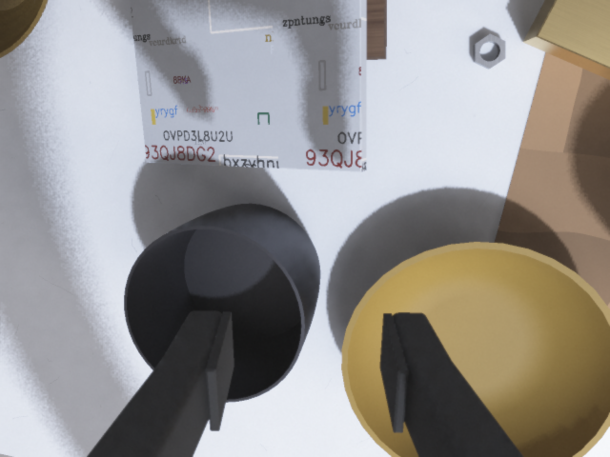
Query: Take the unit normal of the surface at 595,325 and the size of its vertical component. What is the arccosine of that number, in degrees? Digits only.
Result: 60
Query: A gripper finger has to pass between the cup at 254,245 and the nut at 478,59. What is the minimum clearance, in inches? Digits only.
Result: 4.5
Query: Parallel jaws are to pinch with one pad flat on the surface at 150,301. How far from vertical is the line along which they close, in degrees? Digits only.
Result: 88
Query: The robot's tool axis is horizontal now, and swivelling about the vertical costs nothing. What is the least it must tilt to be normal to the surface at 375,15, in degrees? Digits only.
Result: 90
